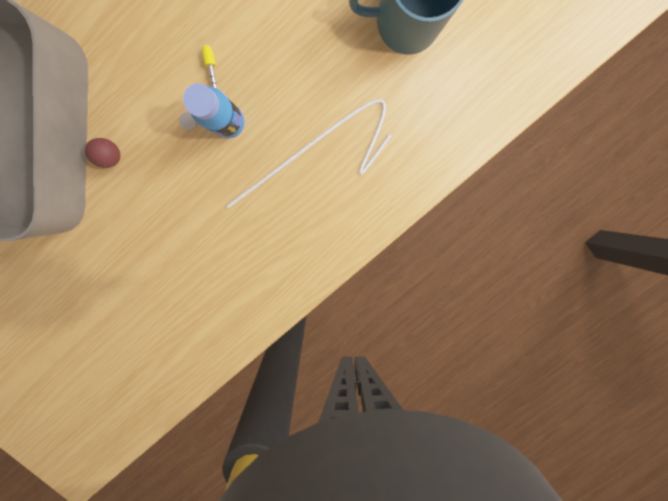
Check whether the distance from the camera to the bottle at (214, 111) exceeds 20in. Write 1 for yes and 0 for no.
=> 0
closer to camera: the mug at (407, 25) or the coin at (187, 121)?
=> the mug
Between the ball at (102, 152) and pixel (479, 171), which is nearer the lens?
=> the ball at (102, 152)
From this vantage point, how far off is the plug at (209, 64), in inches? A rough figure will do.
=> approximately 15in
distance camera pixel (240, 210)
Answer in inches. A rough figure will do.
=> approximately 16in
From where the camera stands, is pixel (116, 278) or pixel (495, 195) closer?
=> pixel (116, 278)
